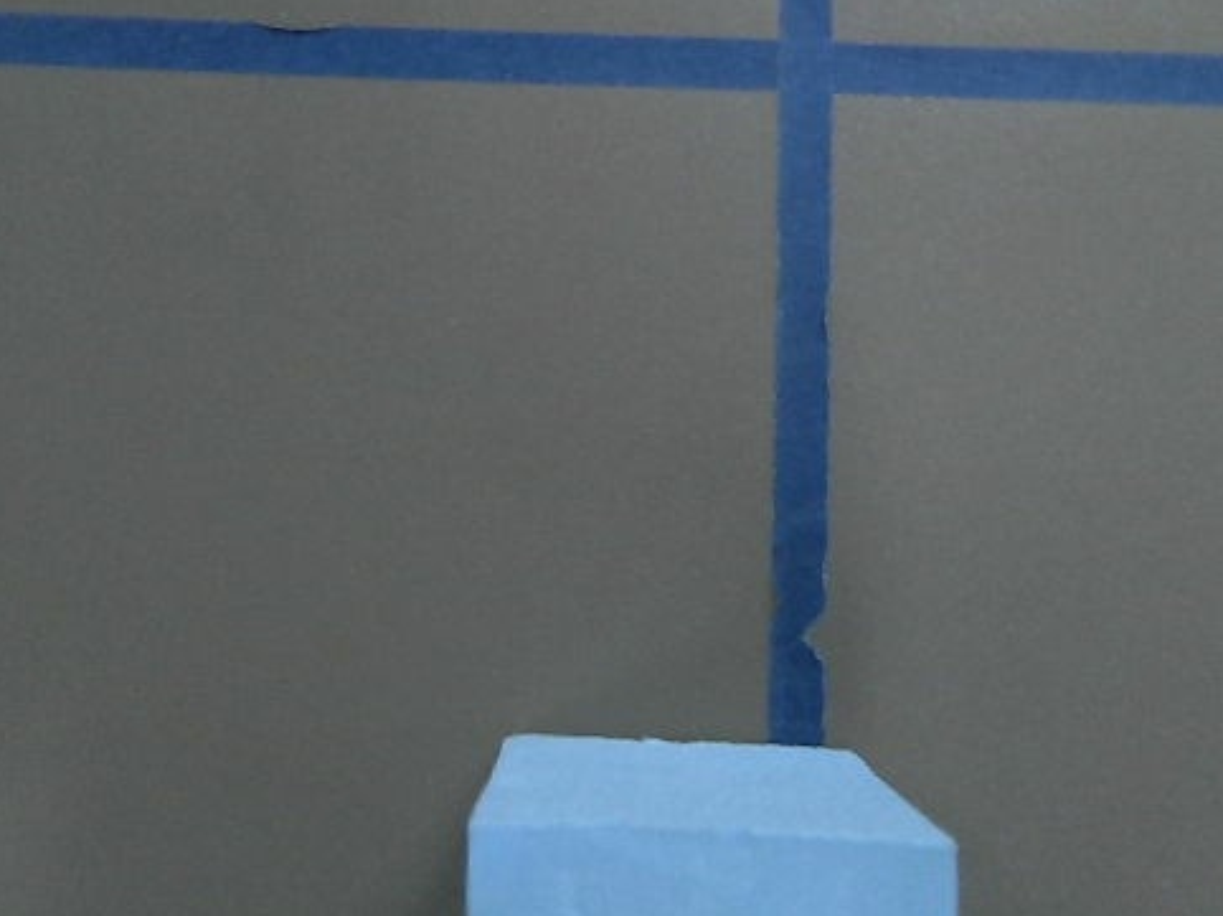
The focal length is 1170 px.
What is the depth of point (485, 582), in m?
0.210
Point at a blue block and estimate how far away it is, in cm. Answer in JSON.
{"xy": [630, 861], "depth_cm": 14.2}
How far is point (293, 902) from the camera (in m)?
0.204
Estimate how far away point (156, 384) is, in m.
0.214
